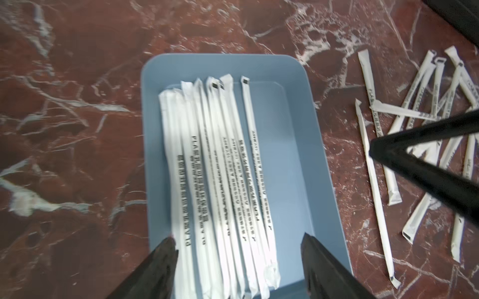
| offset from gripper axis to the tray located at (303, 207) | right 8 centimetres; down 7 centimetres |
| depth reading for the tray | 21 centimetres |
